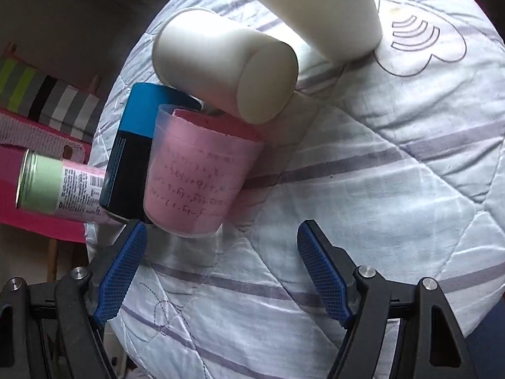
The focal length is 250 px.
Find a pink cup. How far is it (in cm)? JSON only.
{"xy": [202, 158], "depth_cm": 12.2}
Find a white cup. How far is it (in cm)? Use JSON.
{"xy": [209, 56], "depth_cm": 12.8}
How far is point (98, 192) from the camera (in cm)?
23.2
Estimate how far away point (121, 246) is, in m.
0.091
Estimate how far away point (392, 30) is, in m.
0.105
